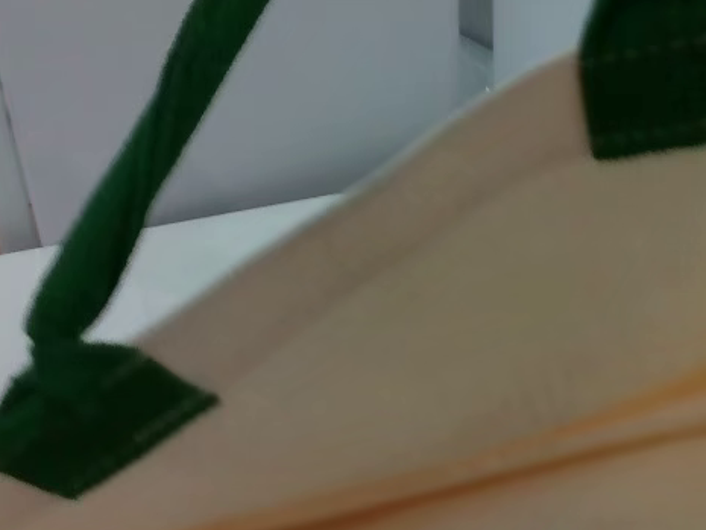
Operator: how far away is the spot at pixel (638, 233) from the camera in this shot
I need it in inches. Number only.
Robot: 8.4
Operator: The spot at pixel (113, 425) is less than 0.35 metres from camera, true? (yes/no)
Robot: Yes
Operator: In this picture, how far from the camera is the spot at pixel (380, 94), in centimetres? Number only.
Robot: 74.3
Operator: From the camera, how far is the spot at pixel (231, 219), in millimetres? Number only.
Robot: 699
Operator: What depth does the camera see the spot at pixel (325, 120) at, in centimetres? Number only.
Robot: 73.6
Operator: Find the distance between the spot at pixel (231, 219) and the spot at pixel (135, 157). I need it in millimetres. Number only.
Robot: 510
